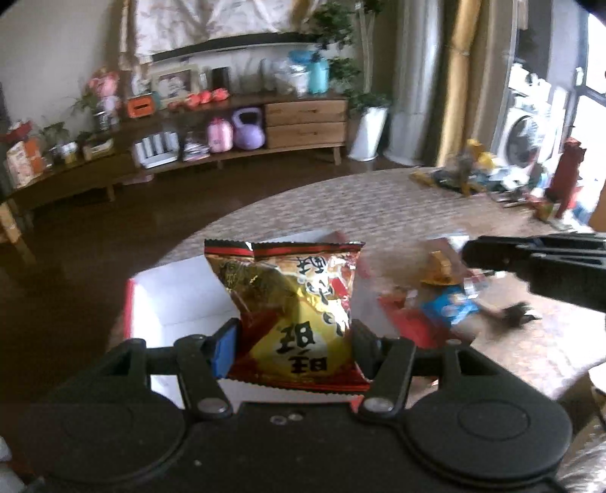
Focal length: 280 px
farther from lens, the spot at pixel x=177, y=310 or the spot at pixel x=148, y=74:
the spot at pixel x=148, y=74
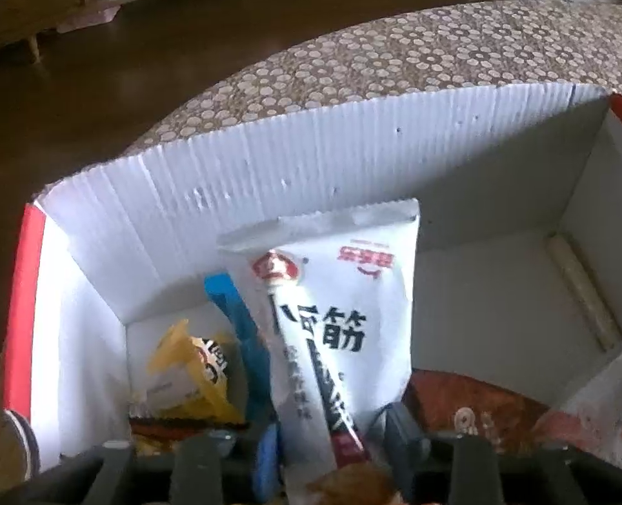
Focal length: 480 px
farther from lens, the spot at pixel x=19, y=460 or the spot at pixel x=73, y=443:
the spot at pixel x=19, y=460
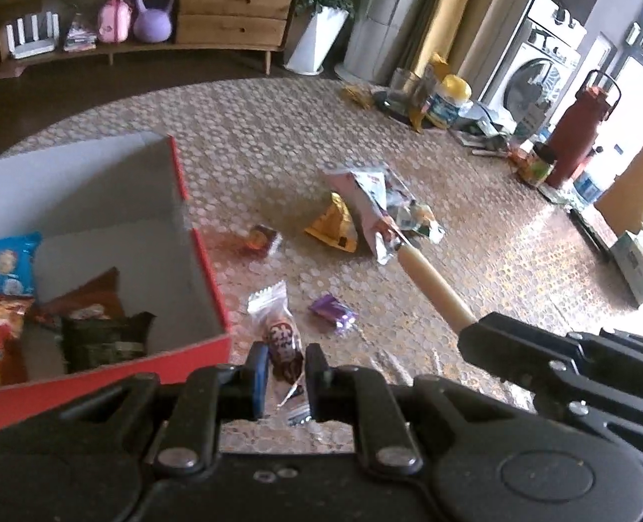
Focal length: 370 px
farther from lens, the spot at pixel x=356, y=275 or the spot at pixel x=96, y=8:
the spot at pixel x=96, y=8
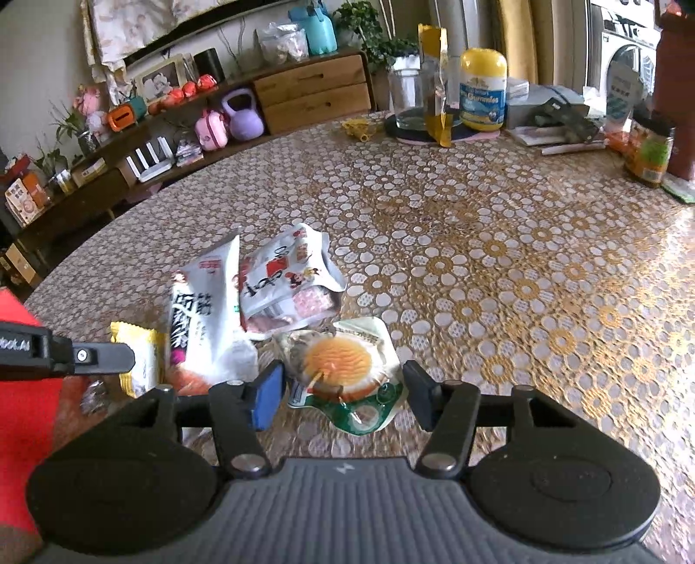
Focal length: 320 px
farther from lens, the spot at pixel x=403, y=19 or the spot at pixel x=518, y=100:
the spot at pixel x=403, y=19
